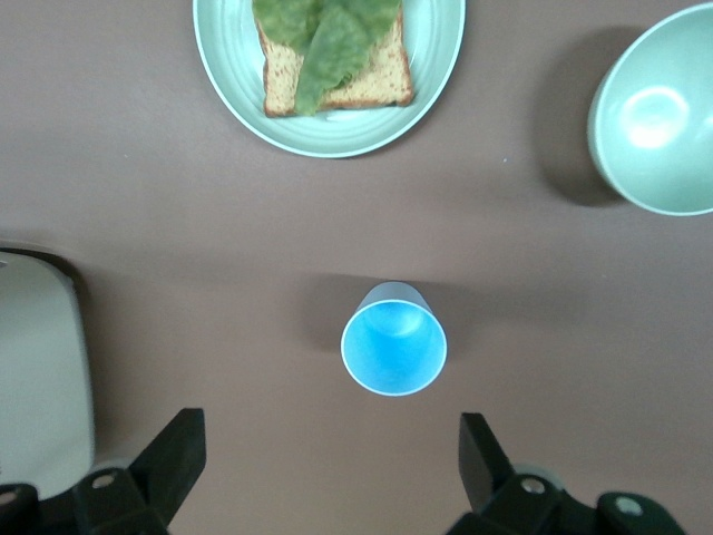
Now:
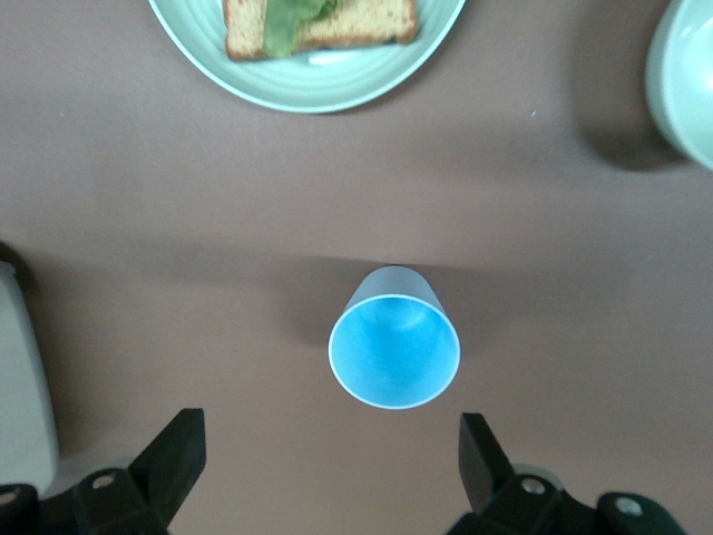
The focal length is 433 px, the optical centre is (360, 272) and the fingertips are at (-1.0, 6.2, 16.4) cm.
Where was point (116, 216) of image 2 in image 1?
[163, 238]
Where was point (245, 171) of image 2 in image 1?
[273, 202]
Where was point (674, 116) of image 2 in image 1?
[606, 165]
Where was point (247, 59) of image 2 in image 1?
[280, 116]
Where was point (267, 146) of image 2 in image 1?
[292, 183]
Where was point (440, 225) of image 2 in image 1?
[431, 248]
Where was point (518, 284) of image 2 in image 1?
[496, 297]
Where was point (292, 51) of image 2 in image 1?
[316, 111]
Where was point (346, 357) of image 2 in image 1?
[354, 354]
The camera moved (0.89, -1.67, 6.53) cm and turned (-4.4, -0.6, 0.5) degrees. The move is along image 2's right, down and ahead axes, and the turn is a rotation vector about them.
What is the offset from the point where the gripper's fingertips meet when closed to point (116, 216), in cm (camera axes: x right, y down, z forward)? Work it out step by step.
Same point in image 1: (163, 238)
Lens distortion: small
With the camera's turn undone = (163, 238) rotated by (4.4, 0.6, -0.5) degrees = (166, 206)
Disparity in x = 166 - 116 = 50 px
Pixels from centre = 166 - 360 = -194 px
Depth = (focal length * move right - pixels from centre * move ahead) / disparity = (433 * 0.89 - (-194) * 6.53) / 50 = (385.37 - (-1266.82)) / 50 = 1652.19 / 50 = 33.0 cm
Right of the camera ~ -18.8 cm
Down from the camera ~ -4.3 cm
Offset = (right, down, depth) - fingertips = (-18.8, -4.3, 33.0) - (-1.0, 6.2, 16.4) = (-17.8, -10.5, 16.6) cm
Would closing now pinch that exact spot? no
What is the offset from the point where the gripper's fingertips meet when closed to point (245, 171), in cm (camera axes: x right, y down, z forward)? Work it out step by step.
Same point in image 1: (273, 202)
Lens distortion: small
With the camera's turn undone = (273, 202) rotated by (4.4, 0.6, -0.5) degrees = (276, 168)
Disparity in x = 276 - 245 = 31 px
Pixels from centre = 276 - 360 = -84 px
Depth = (focal length * move right - pixels from centre * move ahead) / disparity = (433 * 0.89 - (-84) * 6.53) / 31 = (385.37 - (-548.52)) / 31 = 933.89 / 31 = 30.1 cm
Right of the camera = (x - centre x) * depth / focal length = (245 - 360) * 30.1 / 433 = -8.0 cm
Down from the camera = (y - centre y) * depth / focal length = (171 - 272) * 30.1 / 433 = -7.0 cm
Offset = (right, down, depth) - fingertips = (-8.0, -7.0, 30.1) - (-1.0, 6.2, 16.4) = (-7.0, -13.2, 13.7) cm
Would closing now pinch that exact spot? no
